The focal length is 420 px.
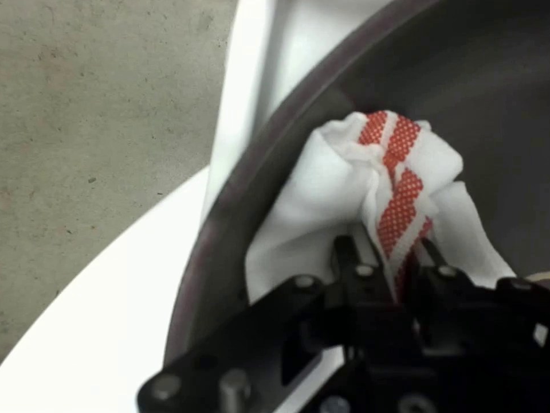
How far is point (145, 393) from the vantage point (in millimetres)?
81

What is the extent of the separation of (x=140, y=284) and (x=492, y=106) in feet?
0.54

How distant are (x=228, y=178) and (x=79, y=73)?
0.92 m

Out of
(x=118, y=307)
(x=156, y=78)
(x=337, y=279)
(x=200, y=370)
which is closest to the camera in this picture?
(x=200, y=370)

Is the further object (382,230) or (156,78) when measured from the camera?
(156,78)

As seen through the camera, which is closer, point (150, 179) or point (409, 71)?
point (409, 71)

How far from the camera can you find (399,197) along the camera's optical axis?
15.2 cm

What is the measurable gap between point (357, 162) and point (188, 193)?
0.07 meters

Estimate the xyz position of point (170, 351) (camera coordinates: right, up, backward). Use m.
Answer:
(-0.036, -0.050, -0.148)

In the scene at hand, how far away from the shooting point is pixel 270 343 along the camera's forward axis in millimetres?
97

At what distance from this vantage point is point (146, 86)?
0.92 metres

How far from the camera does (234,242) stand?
0.15 m

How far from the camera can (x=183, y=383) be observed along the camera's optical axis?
8.4cm

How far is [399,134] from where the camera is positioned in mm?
154

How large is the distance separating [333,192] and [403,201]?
26mm

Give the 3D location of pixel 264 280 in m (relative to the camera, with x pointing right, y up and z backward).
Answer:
(-0.004, -0.027, -0.157)

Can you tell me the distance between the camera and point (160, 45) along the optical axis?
904 millimetres

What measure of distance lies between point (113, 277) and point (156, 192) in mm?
800

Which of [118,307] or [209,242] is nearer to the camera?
[209,242]

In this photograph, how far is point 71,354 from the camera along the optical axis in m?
0.19

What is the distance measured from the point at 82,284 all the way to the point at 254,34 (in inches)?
4.98

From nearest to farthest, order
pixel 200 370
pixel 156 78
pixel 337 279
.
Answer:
pixel 200 370, pixel 337 279, pixel 156 78

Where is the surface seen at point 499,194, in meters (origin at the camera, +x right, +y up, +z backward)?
(0.096, 0.005, -0.175)
